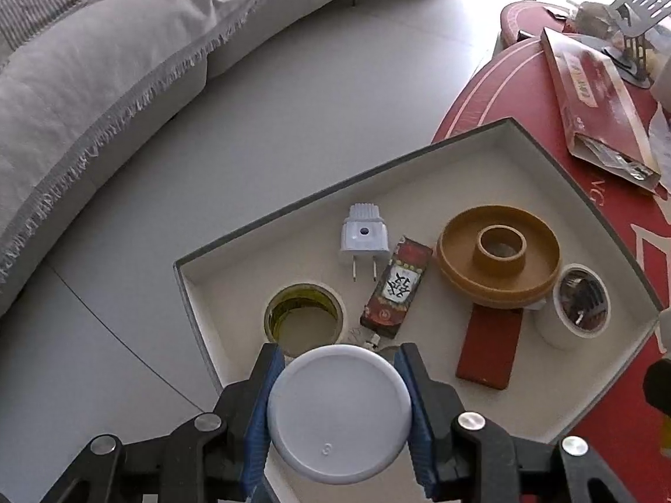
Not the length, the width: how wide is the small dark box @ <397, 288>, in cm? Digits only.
2.3
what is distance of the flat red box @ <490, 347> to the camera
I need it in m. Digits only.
0.200
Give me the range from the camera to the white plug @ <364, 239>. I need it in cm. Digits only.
22.6
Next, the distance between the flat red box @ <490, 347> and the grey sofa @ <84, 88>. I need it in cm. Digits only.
70.7
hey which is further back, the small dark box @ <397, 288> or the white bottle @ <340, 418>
small dark box
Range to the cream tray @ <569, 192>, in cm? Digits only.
23.8
